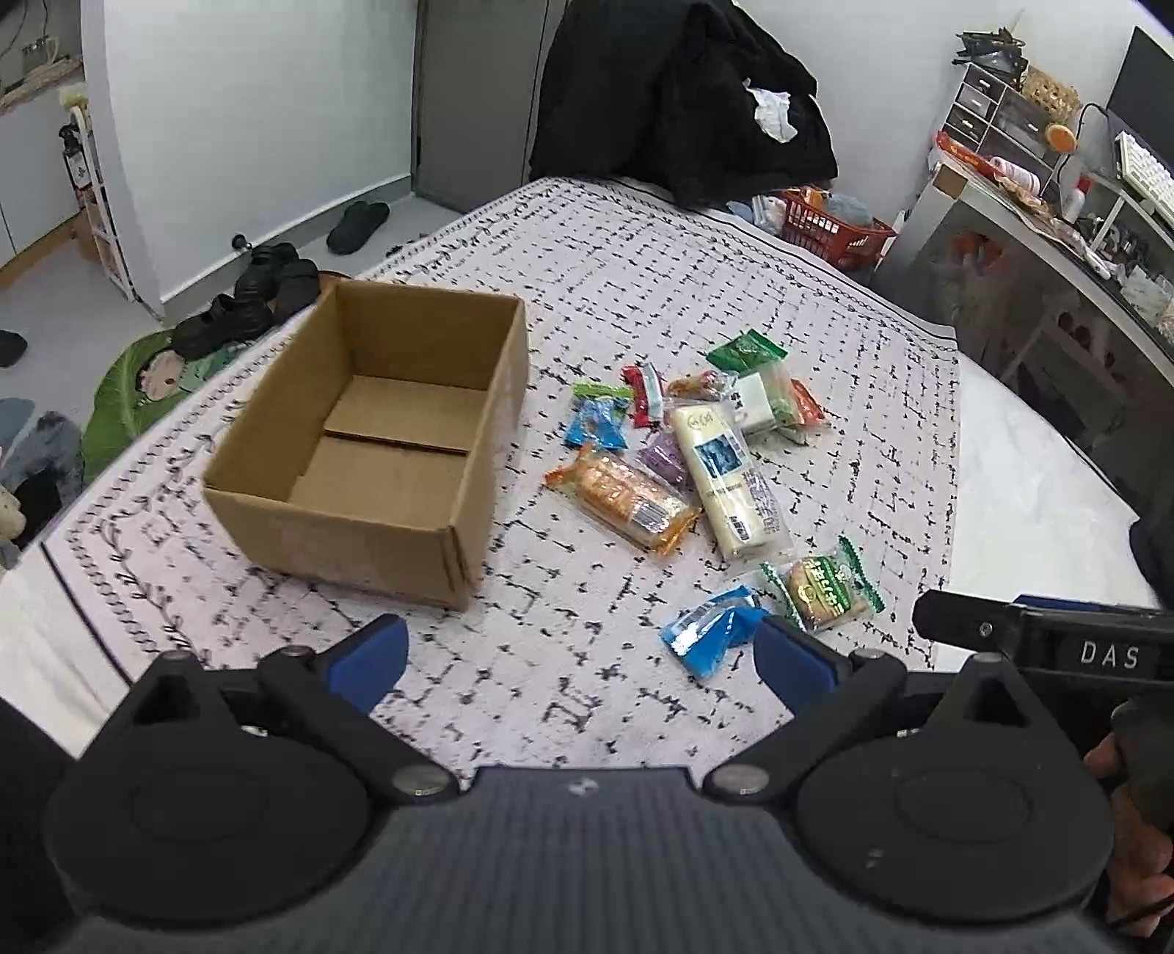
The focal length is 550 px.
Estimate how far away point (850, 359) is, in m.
0.54
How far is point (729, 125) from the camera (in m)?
0.64
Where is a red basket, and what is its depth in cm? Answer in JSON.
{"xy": [830, 221], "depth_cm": 63.5}
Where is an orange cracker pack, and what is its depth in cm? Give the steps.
Position in the image: (624, 500)
Endpoints: (571, 463), (683, 535)
Size in pixels = √((683 − 571)² + (535 − 463)²) = 133 px
Physical size ≈ 9.2 cm
Depth = focal length × physical size / size in pixels = 550 × 9.2 / 133 = 38.0 cm
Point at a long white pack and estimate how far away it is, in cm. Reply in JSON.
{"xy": [727, 478], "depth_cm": 36.6}
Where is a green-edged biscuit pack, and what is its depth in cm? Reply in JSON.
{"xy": [822, 591], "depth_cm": 33.5}
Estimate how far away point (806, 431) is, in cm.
45.1
